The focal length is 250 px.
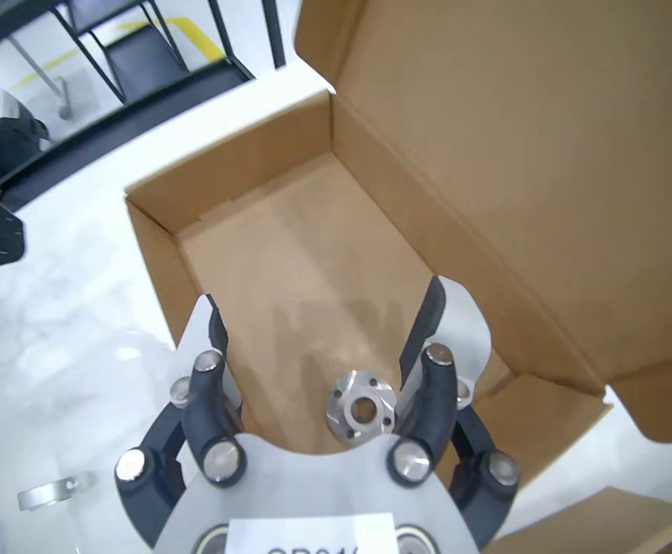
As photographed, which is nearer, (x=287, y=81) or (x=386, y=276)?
(x=386, y=276)

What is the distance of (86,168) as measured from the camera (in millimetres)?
309

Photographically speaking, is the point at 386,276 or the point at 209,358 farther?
the point at 386,276

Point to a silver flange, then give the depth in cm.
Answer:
(362, 411), 19.2 cm

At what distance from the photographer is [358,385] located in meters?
0.198

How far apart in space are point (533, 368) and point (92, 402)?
355 millimetres

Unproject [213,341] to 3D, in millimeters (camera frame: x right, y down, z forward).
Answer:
(-44, 25, 92)

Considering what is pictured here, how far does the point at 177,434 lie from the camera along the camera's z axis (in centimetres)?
7.8

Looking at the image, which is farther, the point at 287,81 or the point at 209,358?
the point at 287,81

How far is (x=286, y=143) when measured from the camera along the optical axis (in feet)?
0.791

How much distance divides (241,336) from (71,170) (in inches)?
22.88

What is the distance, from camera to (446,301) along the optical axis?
92 millimetres

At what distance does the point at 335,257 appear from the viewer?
0.773 feet

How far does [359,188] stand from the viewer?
25.8 cm

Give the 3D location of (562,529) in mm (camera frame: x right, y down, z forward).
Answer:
(166, 184, 159)

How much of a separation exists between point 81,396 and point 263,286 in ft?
0.627

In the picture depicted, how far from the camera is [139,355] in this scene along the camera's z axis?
21.9 cm

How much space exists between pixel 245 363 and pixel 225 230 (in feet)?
0.436
